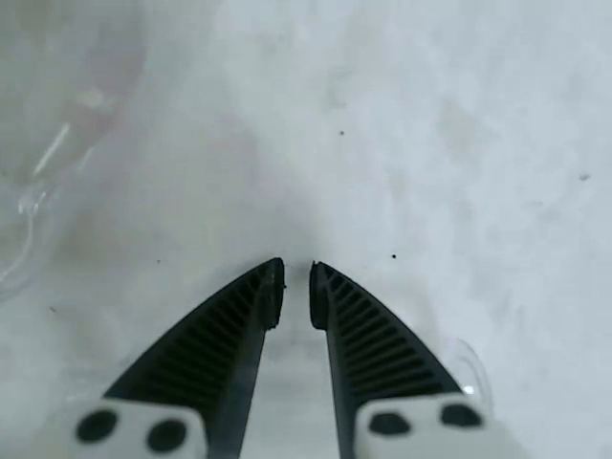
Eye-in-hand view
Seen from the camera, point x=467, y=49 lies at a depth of 12.8 cm.
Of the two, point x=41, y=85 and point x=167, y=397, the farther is point x=41, y=85.
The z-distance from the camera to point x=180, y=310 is 14.8 cm.
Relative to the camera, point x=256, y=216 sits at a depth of 14.0 cm.
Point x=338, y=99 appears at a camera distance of 13.0 cm.
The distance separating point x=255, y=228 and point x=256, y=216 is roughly 0.4 cm.
